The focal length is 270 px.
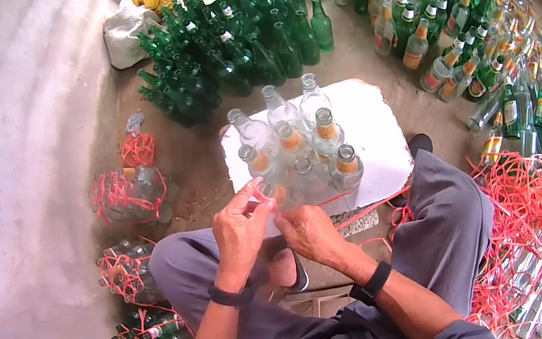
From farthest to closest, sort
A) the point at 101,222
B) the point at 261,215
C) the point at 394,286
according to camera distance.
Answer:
the point at 101,222
the point at 261,215
the point at 394,286

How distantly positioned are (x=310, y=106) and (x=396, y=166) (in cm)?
27.2

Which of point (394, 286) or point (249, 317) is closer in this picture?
point (394, 286)

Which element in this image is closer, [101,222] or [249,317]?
[249,317]

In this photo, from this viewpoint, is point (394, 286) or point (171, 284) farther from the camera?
point (171, 284)

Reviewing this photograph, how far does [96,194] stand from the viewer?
0.78 meters

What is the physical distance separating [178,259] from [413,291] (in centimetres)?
38.0

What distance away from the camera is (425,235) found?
0.35m

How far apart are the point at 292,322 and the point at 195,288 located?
0.20 metres

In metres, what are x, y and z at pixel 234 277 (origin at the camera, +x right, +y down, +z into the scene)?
(-0.054, 0.152, 0.358)

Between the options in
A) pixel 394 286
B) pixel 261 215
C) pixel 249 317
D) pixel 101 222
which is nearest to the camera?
pixel 394 286

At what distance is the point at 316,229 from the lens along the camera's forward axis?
0.37m

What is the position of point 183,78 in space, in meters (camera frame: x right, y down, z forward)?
(-0.293, -0.311, 0.832)

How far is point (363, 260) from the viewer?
0.35 m

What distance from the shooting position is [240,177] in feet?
2.29

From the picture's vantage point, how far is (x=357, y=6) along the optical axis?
944 mm

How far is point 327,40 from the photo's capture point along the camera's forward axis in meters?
0.88

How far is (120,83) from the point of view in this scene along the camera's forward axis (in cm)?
120.0

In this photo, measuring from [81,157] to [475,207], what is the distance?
47.41 inches

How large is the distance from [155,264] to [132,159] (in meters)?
0.79

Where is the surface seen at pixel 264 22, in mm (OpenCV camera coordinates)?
(-28, -545, 883)

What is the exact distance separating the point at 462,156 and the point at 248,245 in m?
0.78

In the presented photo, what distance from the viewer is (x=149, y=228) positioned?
3.104ft
